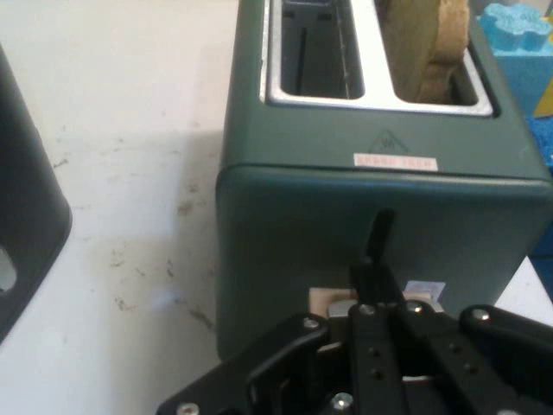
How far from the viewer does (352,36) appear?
0.254 m

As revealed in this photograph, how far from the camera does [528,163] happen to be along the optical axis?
0.197 m

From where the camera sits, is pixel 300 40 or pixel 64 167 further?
pixel 64 167

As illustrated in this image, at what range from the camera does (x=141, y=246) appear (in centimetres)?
36.6

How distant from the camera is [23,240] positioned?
0.987 feet

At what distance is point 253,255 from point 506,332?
0.353ft

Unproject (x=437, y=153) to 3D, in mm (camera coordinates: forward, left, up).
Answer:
(196, -60, 20)

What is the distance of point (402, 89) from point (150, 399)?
8.54 inches

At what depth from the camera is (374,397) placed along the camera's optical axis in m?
0.100

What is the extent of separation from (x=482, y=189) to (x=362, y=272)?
5.5 centimetres

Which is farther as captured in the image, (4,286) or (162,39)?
(162,39)

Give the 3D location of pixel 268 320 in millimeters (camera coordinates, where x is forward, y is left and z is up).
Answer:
(250, 4, -54)

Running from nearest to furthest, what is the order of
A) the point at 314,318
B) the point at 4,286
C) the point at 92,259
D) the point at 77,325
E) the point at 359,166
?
the point at 314,318
the point at 359,166
the point at 4,286
the point at 77,325
the point at 92,259

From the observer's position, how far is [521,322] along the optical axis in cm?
13.2

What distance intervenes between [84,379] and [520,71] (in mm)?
1021

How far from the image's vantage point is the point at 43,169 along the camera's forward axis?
30.7 centimetres

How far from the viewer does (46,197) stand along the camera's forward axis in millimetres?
315

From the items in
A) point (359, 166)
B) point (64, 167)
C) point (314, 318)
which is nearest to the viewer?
point (314, 318)

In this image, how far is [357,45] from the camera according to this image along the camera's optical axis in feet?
0.804

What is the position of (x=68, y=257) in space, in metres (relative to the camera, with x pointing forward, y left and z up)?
(0.355, 0.141, -0.034)

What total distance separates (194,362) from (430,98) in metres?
0.199

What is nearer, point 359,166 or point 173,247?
point 359,166

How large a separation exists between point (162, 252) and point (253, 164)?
195 mm
